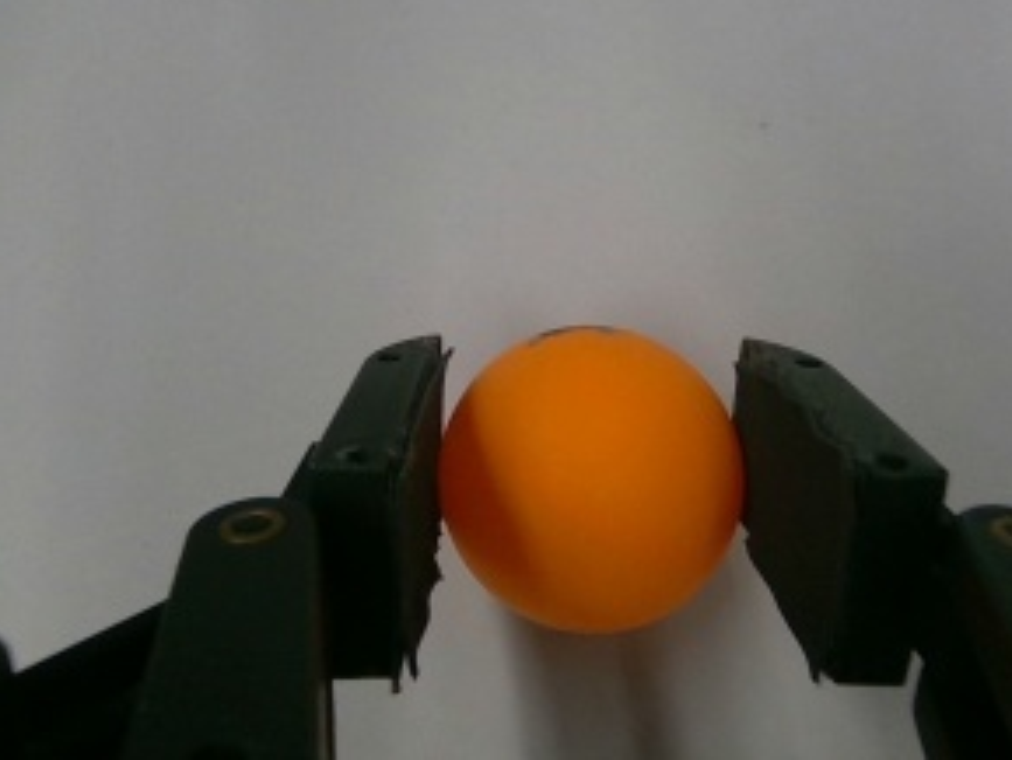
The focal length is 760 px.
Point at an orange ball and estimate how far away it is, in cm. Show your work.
Pixel: (590, 474)
Edges: (590, 330), (590, 632)
Size in pixels = 632 - 330 = 302 px
Real size ≈ 3.1 cm
Depth = focal length · real size / size in pixels = 760 · 3.1 / 302 = 7.8 cm
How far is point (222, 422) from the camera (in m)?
0.135
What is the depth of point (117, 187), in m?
0.152
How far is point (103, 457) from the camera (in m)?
0.136
